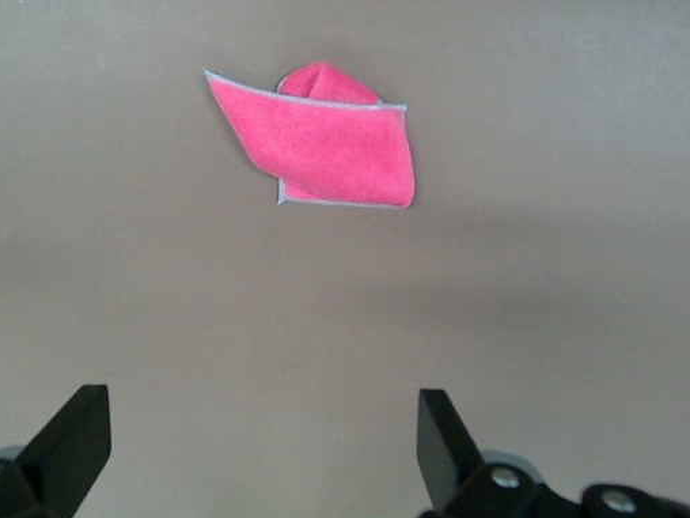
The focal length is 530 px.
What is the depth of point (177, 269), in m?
0.57
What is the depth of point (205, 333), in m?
0.58
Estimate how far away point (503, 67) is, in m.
0.52
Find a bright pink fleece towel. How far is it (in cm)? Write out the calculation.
Position in the image: (319, 133)
Opposite edges: (243, 144), (405, 130)
Apparent size = sqrt((405 - 243)^2 + (144 - 130)^2) = 163 px
True size ≈ 16.0 cm
Distance from the camera = focal length * true size / apparent size = 530 * 16.0 / 163 = 52.0 cm
